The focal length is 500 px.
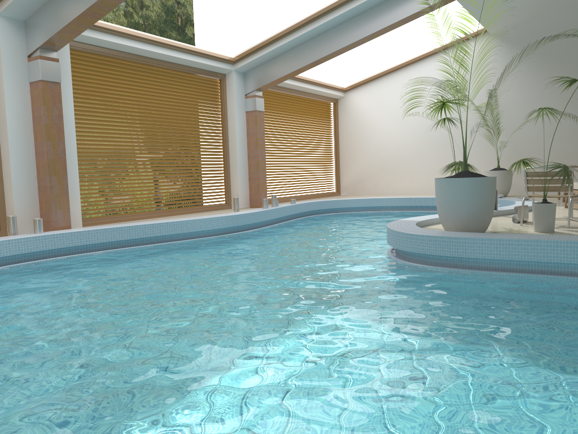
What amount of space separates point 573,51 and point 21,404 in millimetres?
13530

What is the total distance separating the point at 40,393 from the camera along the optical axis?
2.43 meters

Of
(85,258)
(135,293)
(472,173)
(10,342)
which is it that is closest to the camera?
(10,342)

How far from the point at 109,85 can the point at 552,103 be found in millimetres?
10332

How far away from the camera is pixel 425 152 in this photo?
14218mm

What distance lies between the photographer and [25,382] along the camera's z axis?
2563 mm

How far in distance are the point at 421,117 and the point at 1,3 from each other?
10664 mm

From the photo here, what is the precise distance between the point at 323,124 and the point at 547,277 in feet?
37.5

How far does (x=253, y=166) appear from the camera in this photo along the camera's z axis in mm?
11413

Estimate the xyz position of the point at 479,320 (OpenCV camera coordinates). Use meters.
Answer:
(1.26, 0.69, 3.32)

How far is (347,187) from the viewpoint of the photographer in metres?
15.7

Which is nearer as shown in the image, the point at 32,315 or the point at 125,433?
the point at 125,433

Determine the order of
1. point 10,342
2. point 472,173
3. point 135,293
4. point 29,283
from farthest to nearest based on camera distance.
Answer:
point 472,173 → point 29,283 → point 135,293 → point 10,342

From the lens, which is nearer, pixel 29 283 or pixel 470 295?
pixel 470 295

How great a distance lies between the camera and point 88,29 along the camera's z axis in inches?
315

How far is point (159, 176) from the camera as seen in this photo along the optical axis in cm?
994

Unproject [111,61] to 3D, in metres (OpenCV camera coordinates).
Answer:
(-3.16, -2.76, 8.90)

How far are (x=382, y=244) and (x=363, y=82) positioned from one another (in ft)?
30.2

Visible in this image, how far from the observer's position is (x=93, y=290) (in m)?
4.65

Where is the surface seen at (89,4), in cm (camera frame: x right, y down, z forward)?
(-252, -269, 633)

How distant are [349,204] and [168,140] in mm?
4692

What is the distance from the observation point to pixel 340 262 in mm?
5635
